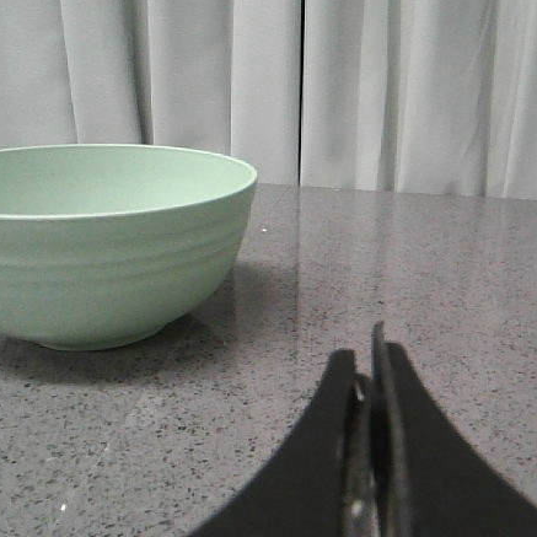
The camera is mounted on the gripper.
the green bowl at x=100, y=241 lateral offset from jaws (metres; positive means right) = -0.124
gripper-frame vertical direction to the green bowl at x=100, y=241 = down
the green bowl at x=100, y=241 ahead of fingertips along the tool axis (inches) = 6.4
